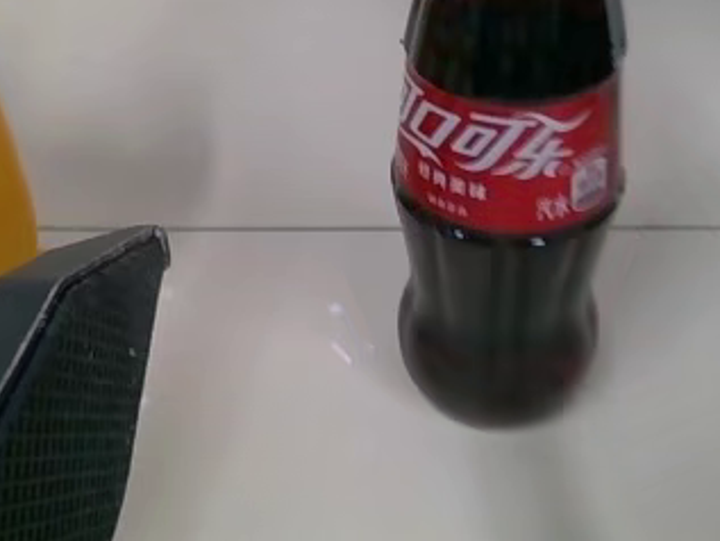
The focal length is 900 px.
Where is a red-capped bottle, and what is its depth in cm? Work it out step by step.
Pixel: (509, 144)
Opposite edges: (407, 55), (620, 58)
Apparent size = √((620 − 407)² + (58 − 55)²) = 213 px
True size ≈ 5.0 cm
Depth = focal length × true size ÷ apparent size = 900 × 5.0 ÷ 213 = 21.1 cm
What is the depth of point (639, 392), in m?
0.26
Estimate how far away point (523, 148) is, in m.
0.20
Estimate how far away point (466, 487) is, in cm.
24.5
